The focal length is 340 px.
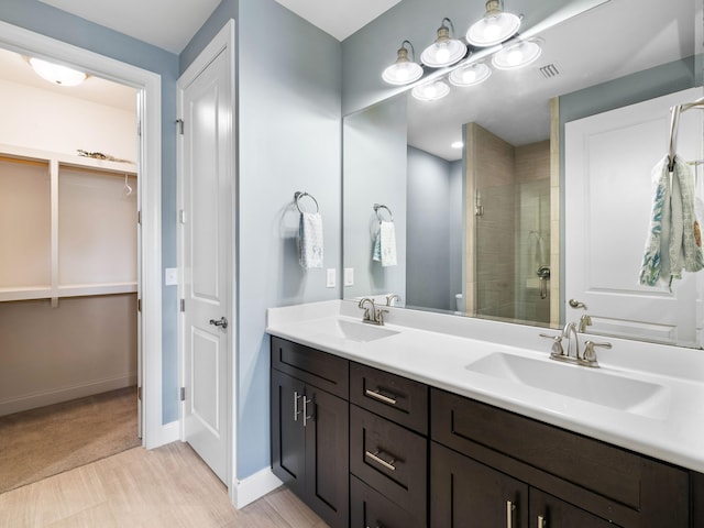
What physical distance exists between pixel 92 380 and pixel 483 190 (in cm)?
350

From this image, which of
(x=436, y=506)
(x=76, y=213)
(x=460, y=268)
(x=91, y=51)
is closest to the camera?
(x=436, y=506)

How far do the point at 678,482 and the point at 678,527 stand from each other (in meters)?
0.09

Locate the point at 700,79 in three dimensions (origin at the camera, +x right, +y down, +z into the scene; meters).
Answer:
(1.07, -0.57, 1.04)

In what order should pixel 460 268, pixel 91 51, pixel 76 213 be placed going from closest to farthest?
pixel 460 268 < pixel 91 51 < pixel 76 213

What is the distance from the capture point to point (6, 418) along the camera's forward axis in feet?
8.33

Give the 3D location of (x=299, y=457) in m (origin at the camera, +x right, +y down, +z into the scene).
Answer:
(-0.25, 0.92, 1.61)

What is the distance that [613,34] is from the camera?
1.20 metres

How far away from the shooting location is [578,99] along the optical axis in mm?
1272

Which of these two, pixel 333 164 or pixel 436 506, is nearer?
pixel 436 506

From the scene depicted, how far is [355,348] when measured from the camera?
1.38 metres

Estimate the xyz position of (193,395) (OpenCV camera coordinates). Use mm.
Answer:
(-1020, 843, 2178)

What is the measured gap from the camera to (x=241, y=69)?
1683 mm

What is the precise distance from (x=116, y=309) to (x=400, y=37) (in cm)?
321

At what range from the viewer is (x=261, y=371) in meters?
1.79

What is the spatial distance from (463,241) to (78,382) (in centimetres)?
337

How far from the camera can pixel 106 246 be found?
3.11 meters

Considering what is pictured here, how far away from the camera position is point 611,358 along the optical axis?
1.17 m

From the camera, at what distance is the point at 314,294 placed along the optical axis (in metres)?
2.04

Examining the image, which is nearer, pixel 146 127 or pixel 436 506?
pixel 436 506

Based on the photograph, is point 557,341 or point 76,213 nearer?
point 557,341

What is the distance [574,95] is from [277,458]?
2105 millimetres

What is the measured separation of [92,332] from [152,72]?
7.38 feet
